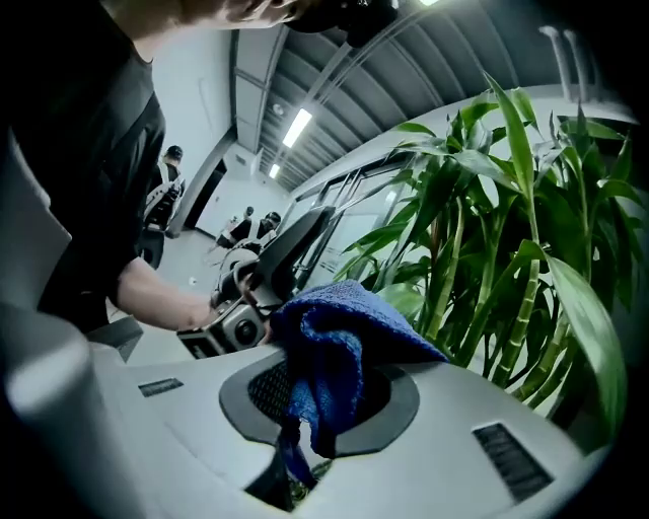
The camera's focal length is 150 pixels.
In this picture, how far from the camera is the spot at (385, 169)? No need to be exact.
1.5 m

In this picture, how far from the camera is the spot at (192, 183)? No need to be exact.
3.0 m

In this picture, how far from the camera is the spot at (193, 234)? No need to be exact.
3.8 m

